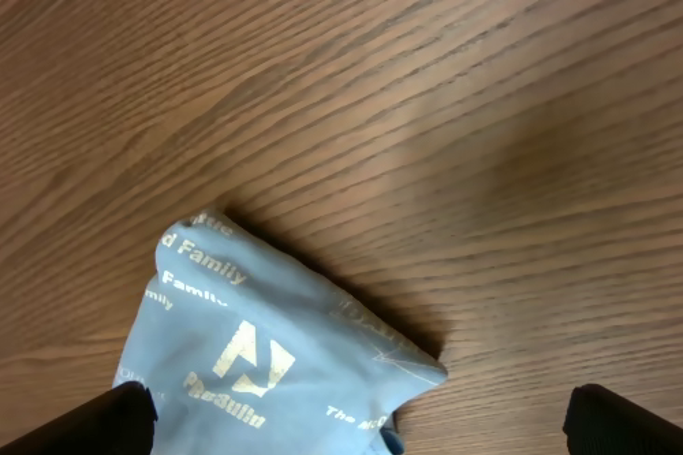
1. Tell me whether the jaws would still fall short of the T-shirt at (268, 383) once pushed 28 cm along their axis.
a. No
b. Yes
a
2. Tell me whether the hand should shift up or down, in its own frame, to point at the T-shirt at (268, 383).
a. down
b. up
a
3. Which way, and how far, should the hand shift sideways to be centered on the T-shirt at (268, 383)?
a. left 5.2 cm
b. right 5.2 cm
a
